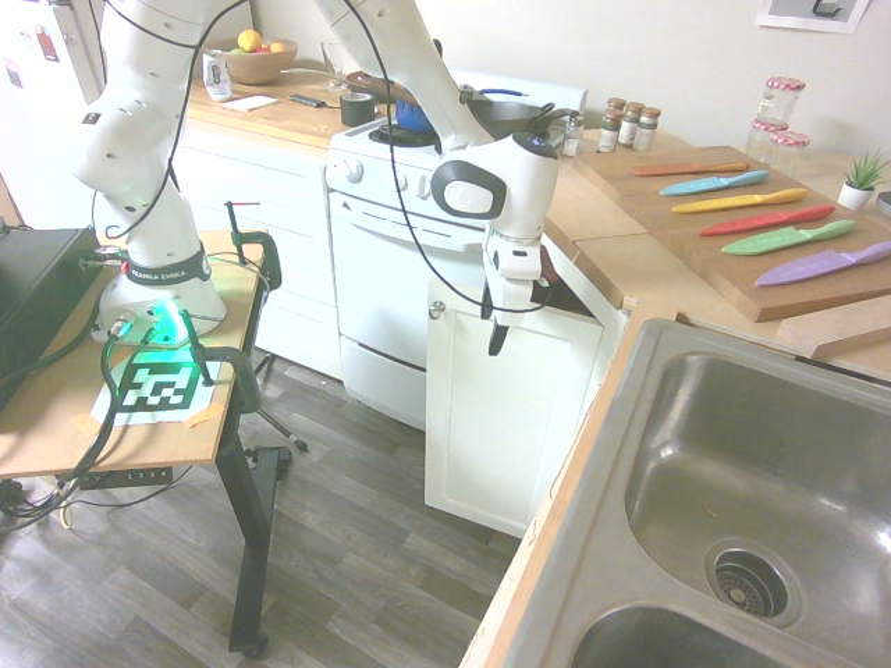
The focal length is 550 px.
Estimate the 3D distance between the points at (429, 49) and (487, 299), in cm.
41.5
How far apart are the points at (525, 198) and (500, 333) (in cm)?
23.4
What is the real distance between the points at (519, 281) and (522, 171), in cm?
15.6
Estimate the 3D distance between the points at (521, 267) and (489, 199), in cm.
10.7
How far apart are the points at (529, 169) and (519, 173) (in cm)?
1.4
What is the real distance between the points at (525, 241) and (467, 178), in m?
0.132
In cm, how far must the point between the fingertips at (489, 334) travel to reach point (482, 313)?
4.5
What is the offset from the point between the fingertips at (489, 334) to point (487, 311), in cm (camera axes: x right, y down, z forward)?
-0.1, -4.3, 1.8
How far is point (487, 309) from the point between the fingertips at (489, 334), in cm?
4.8
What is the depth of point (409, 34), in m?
0.669
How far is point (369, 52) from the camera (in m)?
0.671
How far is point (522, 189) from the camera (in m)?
0.760
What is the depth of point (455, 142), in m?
0.813
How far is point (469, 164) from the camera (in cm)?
75.1
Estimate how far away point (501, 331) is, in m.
0.899
